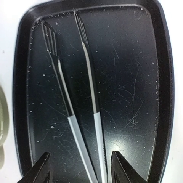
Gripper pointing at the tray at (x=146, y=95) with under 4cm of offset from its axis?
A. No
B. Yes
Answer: A.
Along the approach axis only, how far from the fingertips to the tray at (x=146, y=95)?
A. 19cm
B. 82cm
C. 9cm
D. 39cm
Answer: C.
